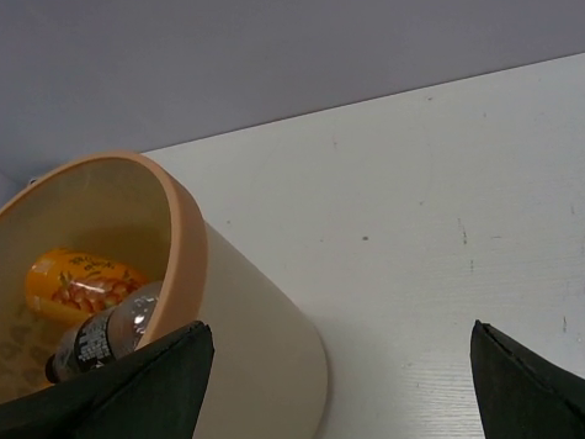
From the end effector fingertips to the beige bin at (112, 205) it is 33 cm.
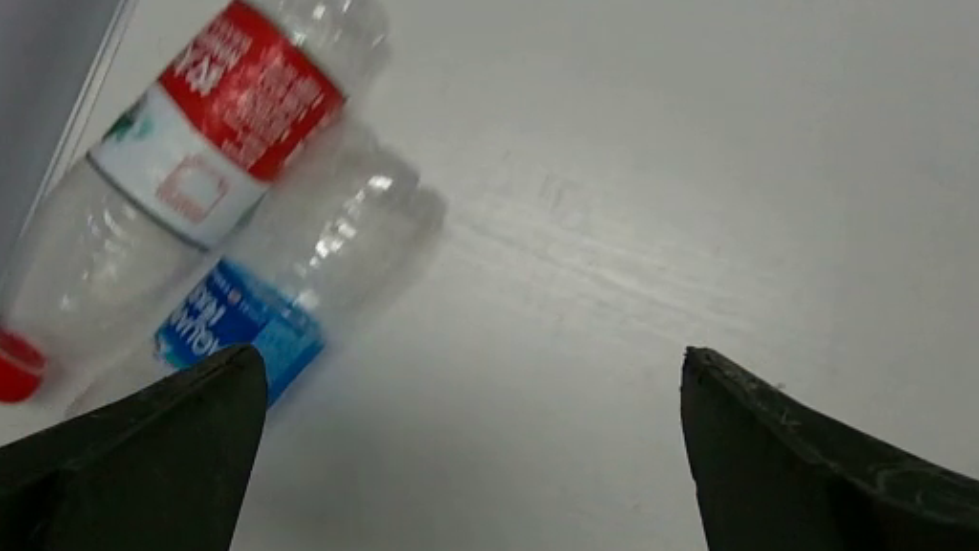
From the end effector fingertips to the blue tag at (232, 308) it is 17 cm.
